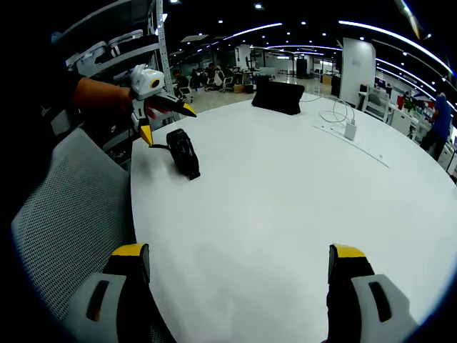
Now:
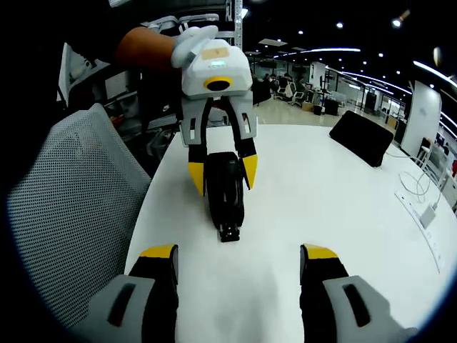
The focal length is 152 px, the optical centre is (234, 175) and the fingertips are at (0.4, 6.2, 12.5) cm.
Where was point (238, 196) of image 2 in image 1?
[190, 149]
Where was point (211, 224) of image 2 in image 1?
[181, 175]
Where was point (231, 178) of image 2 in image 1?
[184, 140]
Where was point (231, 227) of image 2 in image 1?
[192, 169]
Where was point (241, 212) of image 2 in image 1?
[195, 158]
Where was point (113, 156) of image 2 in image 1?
[97, 164]
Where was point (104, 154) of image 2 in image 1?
[90, 164]
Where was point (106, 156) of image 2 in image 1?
[92, 165]
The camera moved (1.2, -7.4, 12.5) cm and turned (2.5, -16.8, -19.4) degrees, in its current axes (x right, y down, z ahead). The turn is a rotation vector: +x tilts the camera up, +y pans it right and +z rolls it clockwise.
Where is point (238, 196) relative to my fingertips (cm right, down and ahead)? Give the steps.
Same point in image 1: (190, 149)
Lens distortion: small
Without the rotation = (190, 149) rotated by (-2.5, 16.8, 19.4) degrees = (245, 151)
Disparity in y = 151 - 196 = -45 px
Pixels from centre = 151 - 175 = -24 px
Depth = (focal length * move down - pixels from centre * move ahead) / disparity = (152 * (-7.4) - (-24) * 12.5) / (-45) = (-1124.8 - (-300)) / (-45) = -824.8 / (-45) = 18.3 cm
Right of the camera = (x - centre x) * depth / focal length = (238 - 234) * 18.3 / 152 = 0.5 cm
Down from the camera = (y - centre y) * depth / focal length = (196 - 175) * 18.3 / 152 = 2.5 cm
From the fingertips = (right, down, depth) - fingertips = (0.5, 2.5, 18.3) - (0.4, 6.2, 12.5) = (0.1, -3.7, 5.8) cm
Between the fingers? no
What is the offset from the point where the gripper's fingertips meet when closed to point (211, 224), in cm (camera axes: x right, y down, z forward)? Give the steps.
Same point in image 1: (181, 175)
Lens distortion: small
Without the rotation = (181, 175) rotated by (-2.5, 16.8, 19.4) degrees = (229, 172)
Disparity in y = 172 - 224 = -52 px
Pixels from centre = 172 - 175 = -3 px
Depth = (focal length * move down - pixels from centre * move ahead) / disparity = (152 * (-7.4) - (-3) * 12.5) / (-52) = (-1124.8 - (-37.5)) / (-52) = -1087.3 / (-52) = 20.9 cm
Right of the camera ≈ -3.4 cm
Down from the camera ≈ 7.0 cm
From the fingertips = (right, down, depth) - fingertips = (-3.4, 7.0, 20.9) - (0.4, 6.2, 12.5) = (-3.8, 0.8, 8.4) cm
Between the fingers? no
